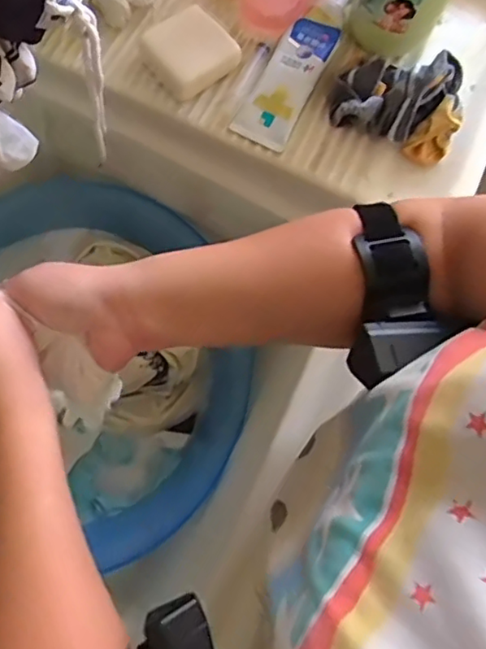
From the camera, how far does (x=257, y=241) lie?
1.159 feet

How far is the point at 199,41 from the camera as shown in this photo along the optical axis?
0.466 meters

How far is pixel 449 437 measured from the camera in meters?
0.270

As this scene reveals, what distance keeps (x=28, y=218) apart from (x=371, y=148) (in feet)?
1.229

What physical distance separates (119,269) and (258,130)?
0.202m

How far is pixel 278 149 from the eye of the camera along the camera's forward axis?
473mm

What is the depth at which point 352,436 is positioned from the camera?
0.334 m

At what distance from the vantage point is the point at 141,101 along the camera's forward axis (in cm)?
46.9

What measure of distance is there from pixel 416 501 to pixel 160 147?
1.182 ft

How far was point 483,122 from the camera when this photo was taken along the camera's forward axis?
0.500 m

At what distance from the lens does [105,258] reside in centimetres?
63.8

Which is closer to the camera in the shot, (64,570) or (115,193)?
(64,570)

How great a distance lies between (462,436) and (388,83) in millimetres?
306

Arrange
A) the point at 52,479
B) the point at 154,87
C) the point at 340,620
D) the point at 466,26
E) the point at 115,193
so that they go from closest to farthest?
1. the point at 340,620
2. the point at 52,479
3. the point at 154,87
4. the point at 466,26
5. the point at 115,193

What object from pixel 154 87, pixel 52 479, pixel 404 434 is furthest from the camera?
pixel 154 87

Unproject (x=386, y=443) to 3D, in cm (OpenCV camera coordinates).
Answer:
(6.3, 5.0, 29.0)

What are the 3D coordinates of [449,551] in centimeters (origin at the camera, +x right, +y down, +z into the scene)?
(7.6, 8.3, 25.6)

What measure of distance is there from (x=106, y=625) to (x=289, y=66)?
41.7cm

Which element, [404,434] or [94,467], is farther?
[94,467]

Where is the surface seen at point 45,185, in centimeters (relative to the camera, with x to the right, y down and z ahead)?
(-21.9, -15.5, 60.3)

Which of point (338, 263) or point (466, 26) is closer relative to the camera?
point (338, 263)

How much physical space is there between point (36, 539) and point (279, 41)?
42.8 cm

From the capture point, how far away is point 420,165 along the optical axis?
48.2 centimetres
